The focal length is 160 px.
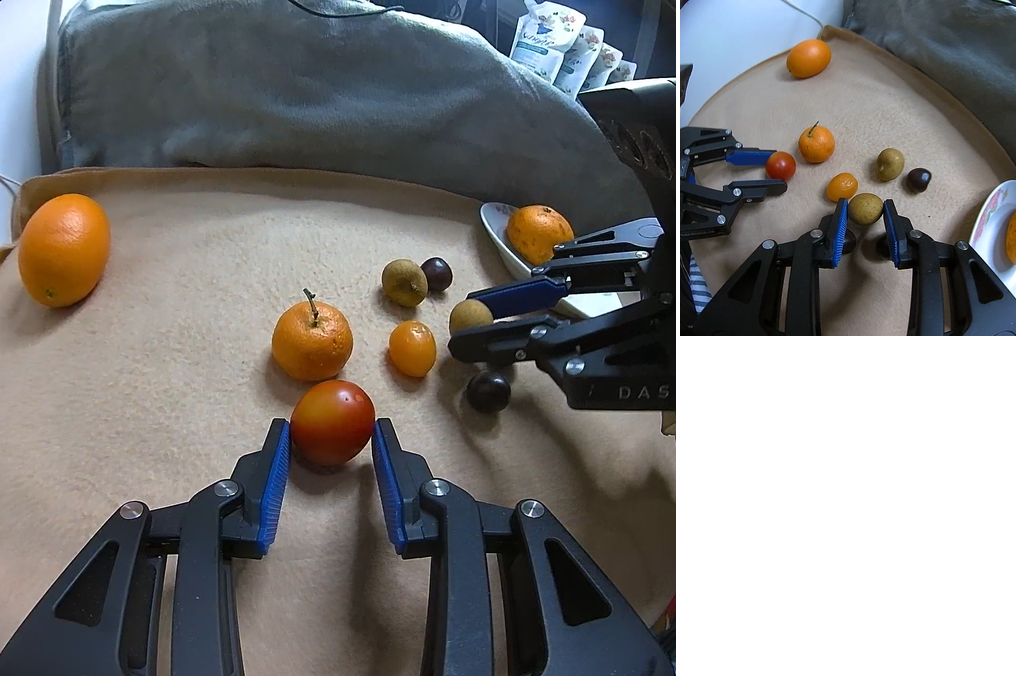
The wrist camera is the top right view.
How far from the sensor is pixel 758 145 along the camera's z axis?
17.6 centimetres

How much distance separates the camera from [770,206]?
145mm

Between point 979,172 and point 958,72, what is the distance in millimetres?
123

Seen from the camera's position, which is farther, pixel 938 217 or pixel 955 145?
pixel 955 145

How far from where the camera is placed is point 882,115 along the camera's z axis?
0.180 meters

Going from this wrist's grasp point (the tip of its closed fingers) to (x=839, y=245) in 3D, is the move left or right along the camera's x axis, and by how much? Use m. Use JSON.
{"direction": "left", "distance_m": 0.019}

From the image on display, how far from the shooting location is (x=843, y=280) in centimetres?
11.5

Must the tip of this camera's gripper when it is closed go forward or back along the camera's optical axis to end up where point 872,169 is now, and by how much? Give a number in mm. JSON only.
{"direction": "forward", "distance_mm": 26}

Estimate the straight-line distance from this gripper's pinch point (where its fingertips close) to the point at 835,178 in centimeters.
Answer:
3.5

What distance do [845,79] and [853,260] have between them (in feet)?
0.761

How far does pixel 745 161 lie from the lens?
140 mm

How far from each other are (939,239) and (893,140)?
0.114 metres

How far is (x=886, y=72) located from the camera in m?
0.211

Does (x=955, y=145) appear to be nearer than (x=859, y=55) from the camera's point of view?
Yes

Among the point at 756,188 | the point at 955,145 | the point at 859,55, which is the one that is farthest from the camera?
the point at 859,55

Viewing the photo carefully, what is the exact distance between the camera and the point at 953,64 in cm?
12.6

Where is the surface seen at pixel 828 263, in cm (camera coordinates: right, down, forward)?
(-1.0, 4.6, 6.7)

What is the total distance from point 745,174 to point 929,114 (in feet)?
0.774

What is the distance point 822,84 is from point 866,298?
267 millimetres

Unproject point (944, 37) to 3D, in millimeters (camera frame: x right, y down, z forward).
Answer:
(111, -158, 115)

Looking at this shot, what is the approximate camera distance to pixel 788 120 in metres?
0.188

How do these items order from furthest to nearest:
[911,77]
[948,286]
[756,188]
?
1. [911,77]
2. [756,188]
3. [948,286]

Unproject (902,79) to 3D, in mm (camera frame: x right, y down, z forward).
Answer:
(79, -133, 202)

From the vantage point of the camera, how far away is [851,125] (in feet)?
0.583

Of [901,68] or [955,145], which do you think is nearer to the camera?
[955,145]

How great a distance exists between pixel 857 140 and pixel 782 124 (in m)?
0.099

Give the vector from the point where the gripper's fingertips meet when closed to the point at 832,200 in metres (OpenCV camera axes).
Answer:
(-0.027, -0.004, 0.009)
